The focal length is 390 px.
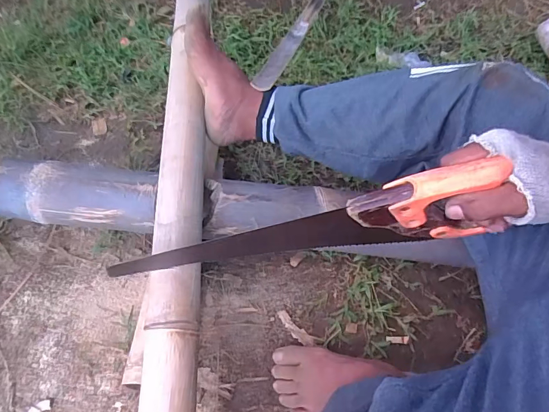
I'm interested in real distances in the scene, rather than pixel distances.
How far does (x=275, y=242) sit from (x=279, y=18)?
927 mm

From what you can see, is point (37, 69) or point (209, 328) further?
point (37, 69)

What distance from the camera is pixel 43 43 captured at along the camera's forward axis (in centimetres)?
109.9

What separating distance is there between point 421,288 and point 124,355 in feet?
1.581

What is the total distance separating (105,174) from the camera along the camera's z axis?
0.587 m

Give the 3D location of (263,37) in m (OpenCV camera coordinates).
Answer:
(-0.031, -0.482, 1.120)

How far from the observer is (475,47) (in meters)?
1.147

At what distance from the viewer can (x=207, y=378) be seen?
22.69 inches

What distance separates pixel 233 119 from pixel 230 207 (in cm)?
14.9

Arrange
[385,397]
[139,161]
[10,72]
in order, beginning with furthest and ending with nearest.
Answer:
[10,72], [139,161], [385,397]

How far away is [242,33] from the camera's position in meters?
1.114

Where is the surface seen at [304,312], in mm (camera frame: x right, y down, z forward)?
(48, 169, 624)

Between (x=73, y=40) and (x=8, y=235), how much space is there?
635 mm

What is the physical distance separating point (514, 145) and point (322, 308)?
15.29 inches

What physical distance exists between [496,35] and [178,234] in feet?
3.777

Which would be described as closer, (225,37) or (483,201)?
(483,201)

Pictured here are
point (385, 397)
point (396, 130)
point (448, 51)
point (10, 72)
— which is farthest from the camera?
point (448, 51)

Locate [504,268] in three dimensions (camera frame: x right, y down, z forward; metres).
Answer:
(0.234, 0.063, 0.399)

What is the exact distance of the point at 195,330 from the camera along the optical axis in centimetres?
46.1

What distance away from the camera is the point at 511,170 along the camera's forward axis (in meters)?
0.327

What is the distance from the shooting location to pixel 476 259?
44.1 centimetres

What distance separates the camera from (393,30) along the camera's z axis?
1.204 m

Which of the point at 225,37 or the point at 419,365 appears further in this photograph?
the point at 225,37
